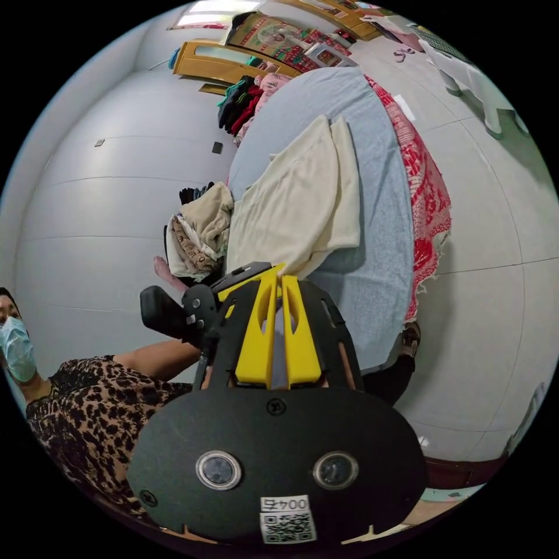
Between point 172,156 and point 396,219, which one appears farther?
point 172,156

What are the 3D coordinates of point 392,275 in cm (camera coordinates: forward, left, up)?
(15.8, -12.7, 1.0)

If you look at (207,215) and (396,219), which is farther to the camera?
(207,215)

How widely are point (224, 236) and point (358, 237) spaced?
2.418ft

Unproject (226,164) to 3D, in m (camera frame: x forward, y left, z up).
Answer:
(1.332, 0.543, 1.211)

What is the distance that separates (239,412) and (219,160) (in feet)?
6.20

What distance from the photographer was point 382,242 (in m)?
0.17

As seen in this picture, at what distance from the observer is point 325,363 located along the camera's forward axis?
2.53 inches

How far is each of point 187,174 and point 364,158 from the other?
1.58m

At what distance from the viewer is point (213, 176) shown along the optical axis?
127.0 centimetres

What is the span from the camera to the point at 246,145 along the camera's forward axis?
2.282 ft

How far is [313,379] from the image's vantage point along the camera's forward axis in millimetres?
60

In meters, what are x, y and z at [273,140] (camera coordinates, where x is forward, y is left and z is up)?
(0.409, 0.019, 0.469)

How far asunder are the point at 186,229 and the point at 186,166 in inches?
36.99

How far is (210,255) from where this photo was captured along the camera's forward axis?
30.30 inches

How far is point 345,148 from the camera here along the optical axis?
0.19 metres

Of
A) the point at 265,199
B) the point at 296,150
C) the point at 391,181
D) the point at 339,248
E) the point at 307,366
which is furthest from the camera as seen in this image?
the point at 265,199

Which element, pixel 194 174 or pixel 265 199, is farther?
pixel 194 174

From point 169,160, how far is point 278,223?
157.1 centimetres

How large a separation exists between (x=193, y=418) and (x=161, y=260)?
96.3 centimetres

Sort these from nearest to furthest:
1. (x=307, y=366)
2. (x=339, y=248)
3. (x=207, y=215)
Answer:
(x=307, y=366), (x=339, y=248), (x=207, y=215)

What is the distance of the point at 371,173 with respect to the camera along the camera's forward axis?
6.56 inches
